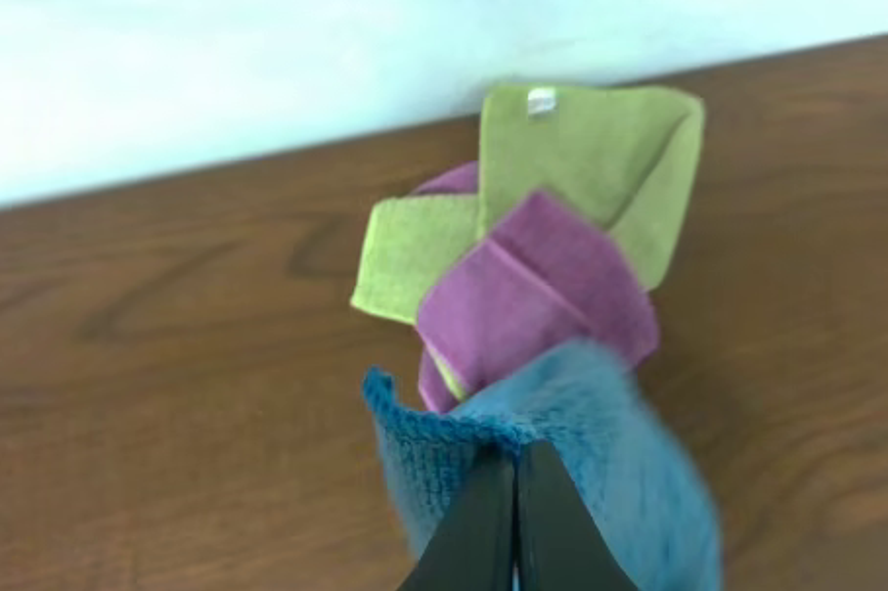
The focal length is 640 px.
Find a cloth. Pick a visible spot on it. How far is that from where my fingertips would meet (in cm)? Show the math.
Where the fingertips would meet: pixel (505, 492), depth: about 9.5 cm
Cloth: pixel (540, 290), depth: about 38.6 cm
Forward = object depth - fingertip depth = 38.6 - 9.5 = 29.1 cm
Right of the fingertips: about 2.1 cm
Down from the fingertips: about -1.6 cm
Straight-line distance = sqrt(forward^2 + right^2 + down^2) = sqrt(29.1^2 + 2.1^2 + (-1.6)^2) = 29.2 cm
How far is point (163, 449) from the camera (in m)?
0.380
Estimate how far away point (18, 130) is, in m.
0.404
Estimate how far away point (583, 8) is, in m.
0.445
